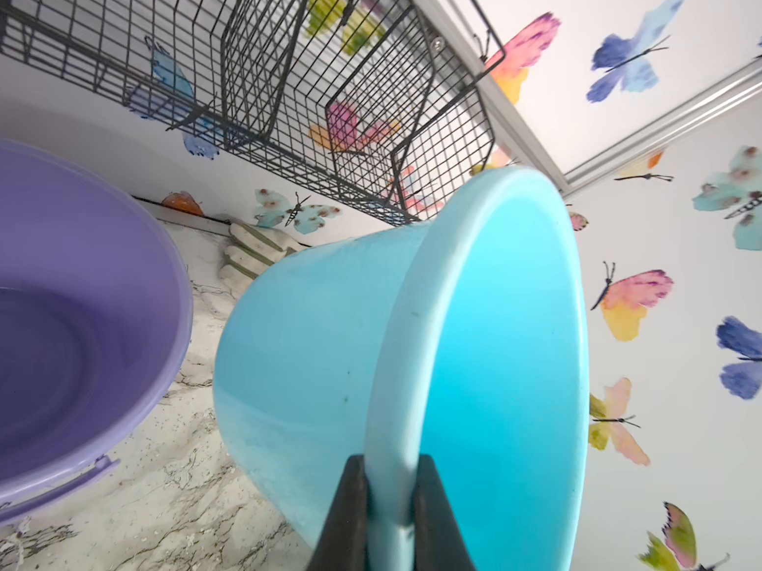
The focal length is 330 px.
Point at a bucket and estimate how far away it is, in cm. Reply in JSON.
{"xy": [50, 303], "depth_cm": 33.0}
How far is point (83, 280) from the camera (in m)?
0.287
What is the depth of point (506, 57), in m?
0.391
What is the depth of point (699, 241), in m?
0.519
